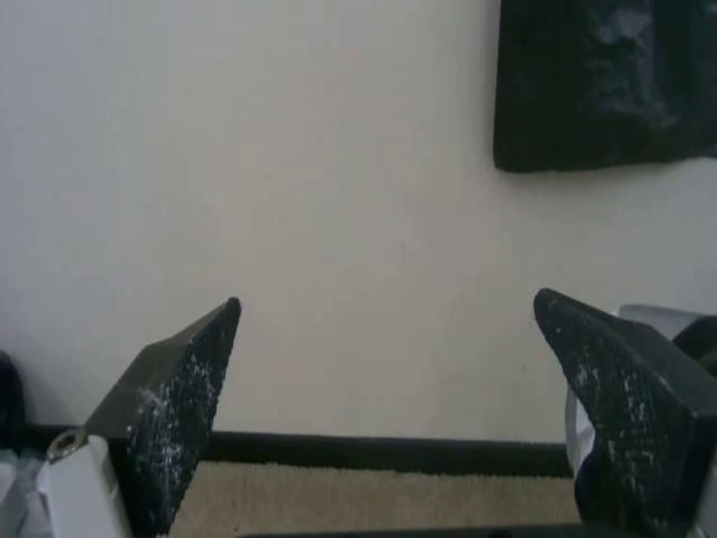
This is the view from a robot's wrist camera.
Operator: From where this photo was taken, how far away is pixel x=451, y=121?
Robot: roughly 47.3cm
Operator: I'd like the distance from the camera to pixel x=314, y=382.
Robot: roughly 64.3cm
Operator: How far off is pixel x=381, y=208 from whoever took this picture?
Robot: roughly 52.4cm
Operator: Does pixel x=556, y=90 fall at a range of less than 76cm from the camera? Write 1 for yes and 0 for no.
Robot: 1
